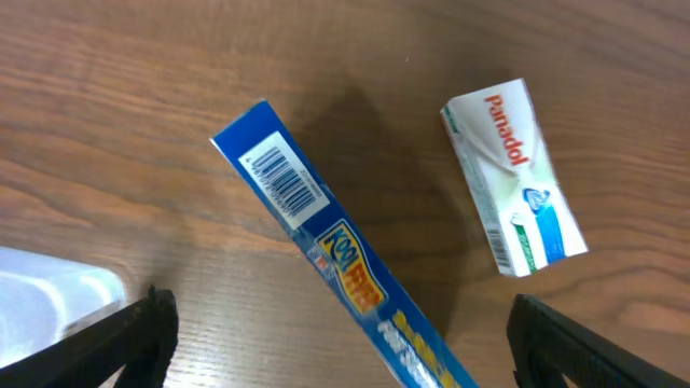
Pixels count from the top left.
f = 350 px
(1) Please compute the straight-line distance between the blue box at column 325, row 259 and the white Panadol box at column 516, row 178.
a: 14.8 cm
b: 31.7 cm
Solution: a
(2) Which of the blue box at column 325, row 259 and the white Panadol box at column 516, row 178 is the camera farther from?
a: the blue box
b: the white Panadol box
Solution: b
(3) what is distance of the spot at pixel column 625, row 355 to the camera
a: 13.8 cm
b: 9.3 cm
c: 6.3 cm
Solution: c
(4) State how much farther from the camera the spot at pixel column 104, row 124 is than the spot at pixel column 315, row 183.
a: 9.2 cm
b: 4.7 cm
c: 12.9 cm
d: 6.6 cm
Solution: a
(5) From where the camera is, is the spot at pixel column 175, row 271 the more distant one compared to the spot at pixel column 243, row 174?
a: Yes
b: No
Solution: a
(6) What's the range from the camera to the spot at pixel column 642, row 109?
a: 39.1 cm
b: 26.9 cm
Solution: b
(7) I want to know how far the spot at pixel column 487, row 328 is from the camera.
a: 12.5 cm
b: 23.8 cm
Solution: b
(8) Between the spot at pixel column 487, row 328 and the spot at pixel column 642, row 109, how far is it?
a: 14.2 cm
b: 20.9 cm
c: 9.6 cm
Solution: b
